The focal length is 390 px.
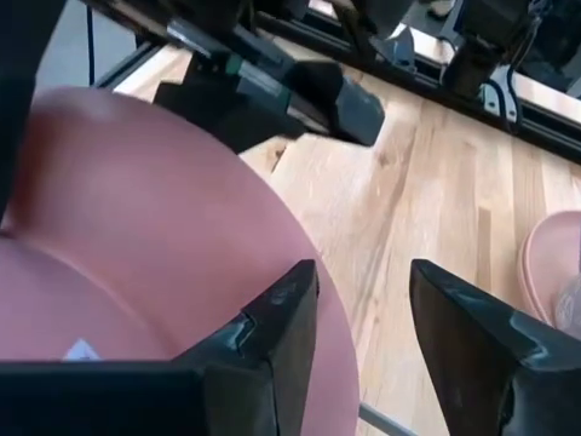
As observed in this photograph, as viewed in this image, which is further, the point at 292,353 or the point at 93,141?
the point at 93,141

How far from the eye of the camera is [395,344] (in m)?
0.293

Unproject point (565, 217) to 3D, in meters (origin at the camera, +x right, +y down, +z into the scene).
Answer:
(0.305, -0.001, 0.410)

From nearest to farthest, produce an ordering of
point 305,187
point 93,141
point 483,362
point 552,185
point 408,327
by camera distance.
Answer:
point 483,362 → point 93,141 → point 408,327 → point 305,187 → point 552,185

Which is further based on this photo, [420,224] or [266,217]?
[420,224]

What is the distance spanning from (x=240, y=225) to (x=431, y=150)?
0.388 m

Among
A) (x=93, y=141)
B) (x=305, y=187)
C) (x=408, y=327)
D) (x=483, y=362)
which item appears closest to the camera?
(x=483, y=362)

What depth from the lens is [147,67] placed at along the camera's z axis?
1.405ft

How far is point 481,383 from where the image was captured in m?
0.065

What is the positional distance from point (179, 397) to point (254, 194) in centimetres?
8.0

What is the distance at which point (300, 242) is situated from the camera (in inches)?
4.57

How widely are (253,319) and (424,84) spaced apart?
50.6 cm

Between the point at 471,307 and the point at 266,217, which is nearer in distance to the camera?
the point at 471,307

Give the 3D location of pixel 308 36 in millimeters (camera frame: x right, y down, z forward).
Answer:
(23, -234, 506)

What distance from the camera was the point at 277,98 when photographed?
0.126 m

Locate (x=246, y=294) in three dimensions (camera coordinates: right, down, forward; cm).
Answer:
(-1.2, 2.1, 10.9)

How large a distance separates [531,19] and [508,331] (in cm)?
49.1

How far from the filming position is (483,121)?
19.86 inches

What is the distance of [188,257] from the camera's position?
107mm

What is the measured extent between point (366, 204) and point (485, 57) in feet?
0.876

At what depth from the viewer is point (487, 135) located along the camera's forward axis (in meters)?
0.490

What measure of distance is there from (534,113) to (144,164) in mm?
583

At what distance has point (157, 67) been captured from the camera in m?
0.432
